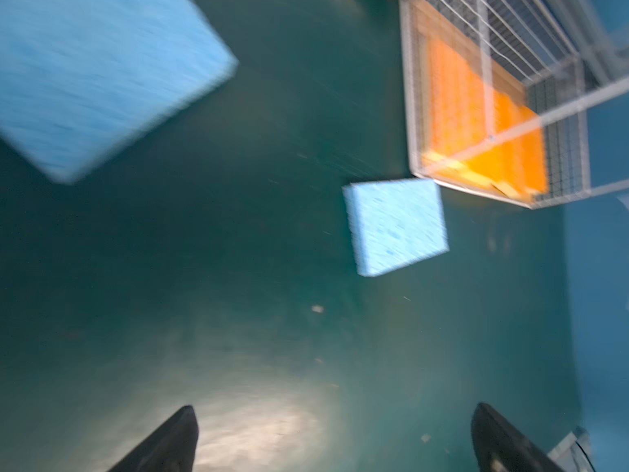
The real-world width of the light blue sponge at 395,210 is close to 7.5 cm.
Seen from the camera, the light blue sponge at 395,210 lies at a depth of 25.5 cm.
